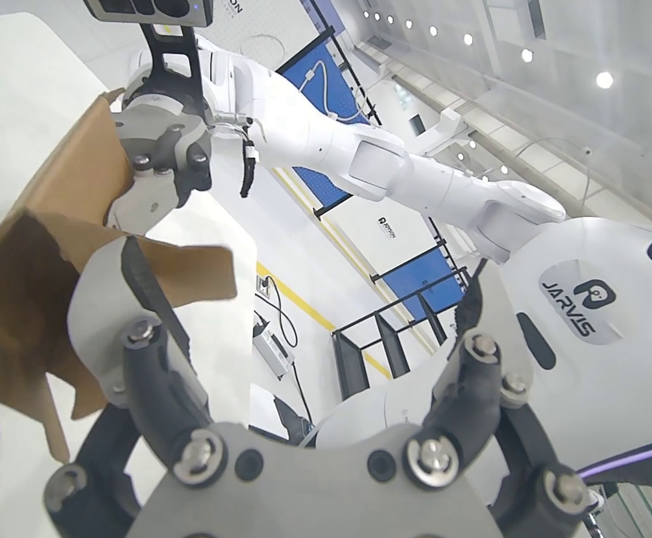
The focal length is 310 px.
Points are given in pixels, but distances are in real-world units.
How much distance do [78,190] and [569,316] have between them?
1.341 feet

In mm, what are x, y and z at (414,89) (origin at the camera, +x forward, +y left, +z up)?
(5625, -1681, 3402)

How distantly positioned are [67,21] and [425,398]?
2.251 m

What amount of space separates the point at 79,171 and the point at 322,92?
3.029 m

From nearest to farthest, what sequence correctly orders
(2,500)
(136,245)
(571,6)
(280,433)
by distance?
(136,245) → (2,500) → (280,433) → (571,6)

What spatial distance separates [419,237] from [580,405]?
390.3 centimetres

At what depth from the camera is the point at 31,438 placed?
0.237m

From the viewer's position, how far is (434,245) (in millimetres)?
4119

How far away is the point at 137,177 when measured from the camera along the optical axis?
16.0 cm

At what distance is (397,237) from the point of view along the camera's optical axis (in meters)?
4.045

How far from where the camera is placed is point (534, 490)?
6.5 centimetres

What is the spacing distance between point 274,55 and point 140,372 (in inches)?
119.27

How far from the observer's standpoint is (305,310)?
224.4cm

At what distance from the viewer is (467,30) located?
14.713 feet

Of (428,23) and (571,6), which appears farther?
(428,23)

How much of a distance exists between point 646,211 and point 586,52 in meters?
2.033

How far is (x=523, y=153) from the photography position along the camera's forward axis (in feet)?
15.369

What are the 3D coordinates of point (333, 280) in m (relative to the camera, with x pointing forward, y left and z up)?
(3.056, -0.069, -0.112)

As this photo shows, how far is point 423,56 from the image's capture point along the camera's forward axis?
5576 millimetres

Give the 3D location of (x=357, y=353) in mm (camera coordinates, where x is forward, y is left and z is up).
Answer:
(2517, -246, -666)

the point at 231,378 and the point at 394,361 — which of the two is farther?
the point at 394,361

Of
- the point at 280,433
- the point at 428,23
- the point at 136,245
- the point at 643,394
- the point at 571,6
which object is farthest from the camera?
the point at 428,23

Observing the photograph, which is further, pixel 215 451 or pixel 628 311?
pixel 628 311
